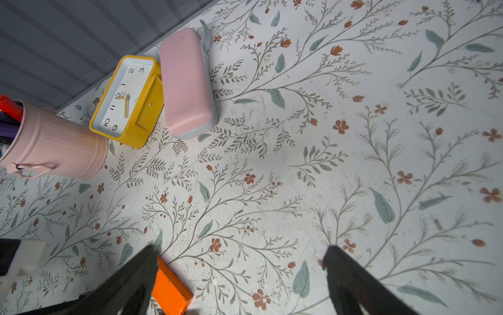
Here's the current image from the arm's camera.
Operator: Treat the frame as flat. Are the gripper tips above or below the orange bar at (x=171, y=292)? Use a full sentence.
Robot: In the frame, the gripper tips are above the orange bar at (x=171, y=292).
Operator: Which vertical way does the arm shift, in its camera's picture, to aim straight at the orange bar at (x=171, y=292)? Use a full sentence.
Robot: Judging by the wrist camera, the tool tip reaches alignment with the orange bar at (x=171, y=292) by moving down.
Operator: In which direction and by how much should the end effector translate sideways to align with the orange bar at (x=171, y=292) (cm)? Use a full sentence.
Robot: Measured sideways from the fingers, the position of the orange bar at (x=171, y=292) is 8.9 centimetres to the left.
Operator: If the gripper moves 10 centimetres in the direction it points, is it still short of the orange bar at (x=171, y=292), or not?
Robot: No.
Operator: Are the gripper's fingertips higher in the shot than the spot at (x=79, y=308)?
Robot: Yes.
